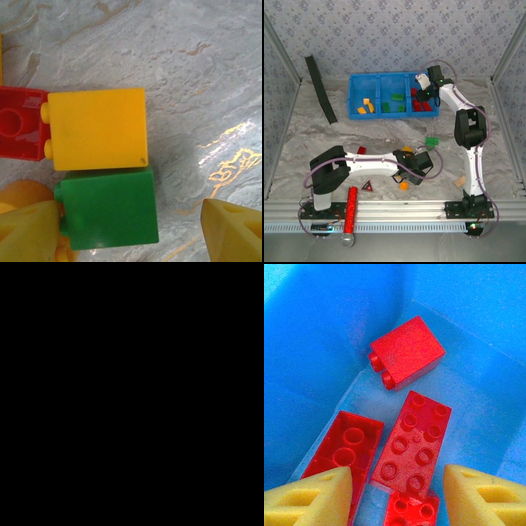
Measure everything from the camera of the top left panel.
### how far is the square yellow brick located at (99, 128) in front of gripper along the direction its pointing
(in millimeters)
8 millimeters

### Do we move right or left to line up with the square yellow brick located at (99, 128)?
left

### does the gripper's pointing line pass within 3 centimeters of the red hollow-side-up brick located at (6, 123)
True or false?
false

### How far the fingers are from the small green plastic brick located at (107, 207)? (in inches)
0.4 inches

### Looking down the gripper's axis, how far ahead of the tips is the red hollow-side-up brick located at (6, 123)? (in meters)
0.020 meters

